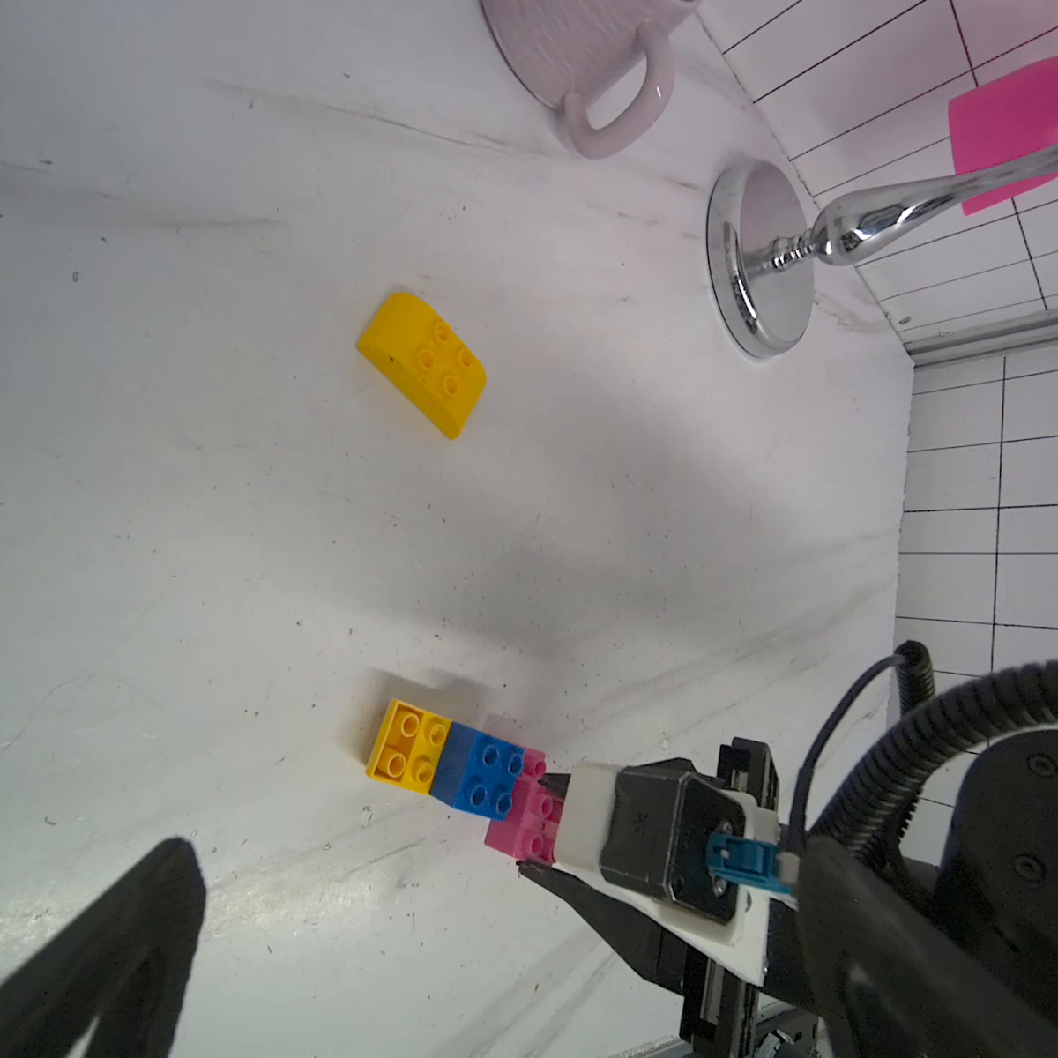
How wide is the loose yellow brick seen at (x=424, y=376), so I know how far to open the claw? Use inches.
1.4 inches
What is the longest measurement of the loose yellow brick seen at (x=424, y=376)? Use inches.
2.4 inches
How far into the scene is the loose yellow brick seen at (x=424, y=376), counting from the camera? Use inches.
10.8 inches
